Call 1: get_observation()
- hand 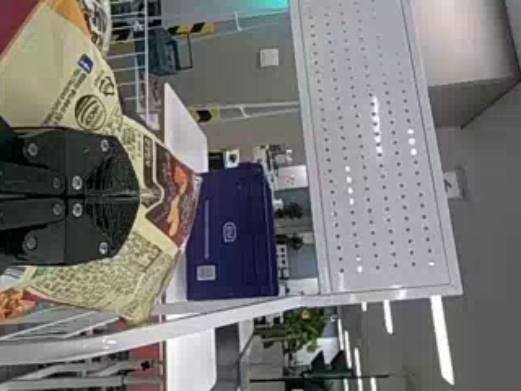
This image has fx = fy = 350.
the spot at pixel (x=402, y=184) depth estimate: 0.50 meters.
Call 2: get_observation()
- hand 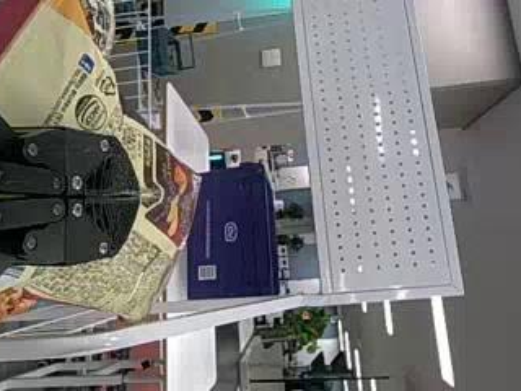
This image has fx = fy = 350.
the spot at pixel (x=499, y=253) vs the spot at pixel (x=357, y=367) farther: The spot at pixel (x=357, y=367).
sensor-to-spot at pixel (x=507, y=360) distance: 2.53 meters.
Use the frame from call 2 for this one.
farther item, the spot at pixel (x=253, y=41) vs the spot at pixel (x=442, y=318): The spot at pixel (x=442, y=318).
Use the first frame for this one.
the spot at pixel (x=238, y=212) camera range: 1.37 meters.
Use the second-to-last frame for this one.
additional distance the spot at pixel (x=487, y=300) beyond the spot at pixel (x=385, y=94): 2.19 meters.
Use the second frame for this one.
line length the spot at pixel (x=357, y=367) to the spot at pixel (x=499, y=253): 3.69 meters.
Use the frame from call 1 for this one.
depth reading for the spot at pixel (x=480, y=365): 2.87 meters.
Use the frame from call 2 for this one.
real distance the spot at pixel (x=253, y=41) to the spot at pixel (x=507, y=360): 2.89 meters.
